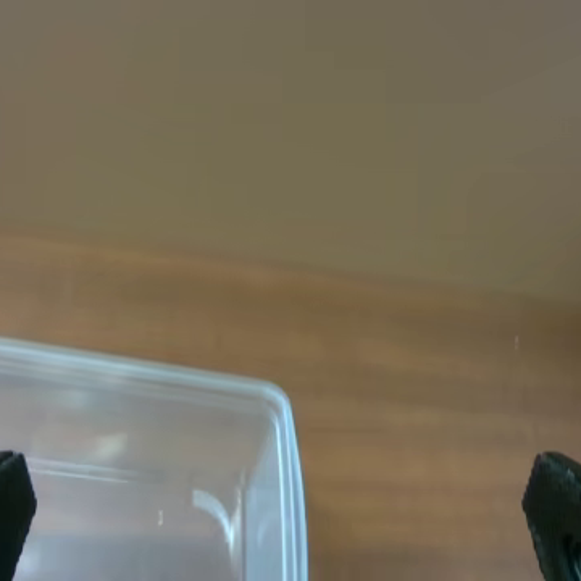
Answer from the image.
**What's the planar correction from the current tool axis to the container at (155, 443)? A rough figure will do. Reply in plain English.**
The sideways and vertical offset from the gripper's axis to the container at (155, 443) is 9cm to the left and 19cm down.

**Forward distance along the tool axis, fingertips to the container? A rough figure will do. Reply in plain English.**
Along where the gripper points, the separation between its tips and the container is 21cm.

